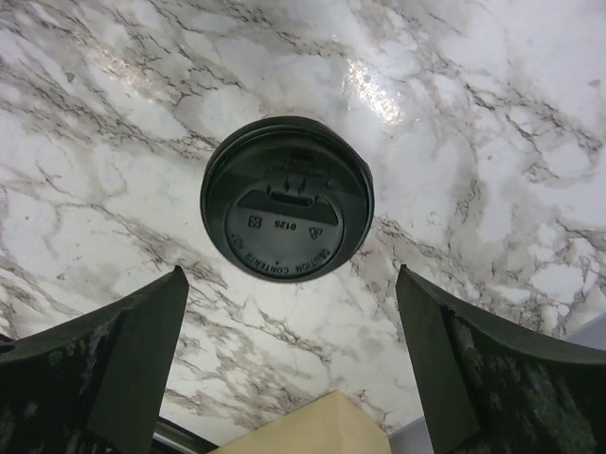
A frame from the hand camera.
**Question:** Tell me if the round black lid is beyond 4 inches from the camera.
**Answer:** yes

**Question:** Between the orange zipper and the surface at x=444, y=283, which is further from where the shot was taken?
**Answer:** no orange zipper in view

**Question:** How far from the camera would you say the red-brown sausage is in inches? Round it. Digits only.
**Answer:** not in the image

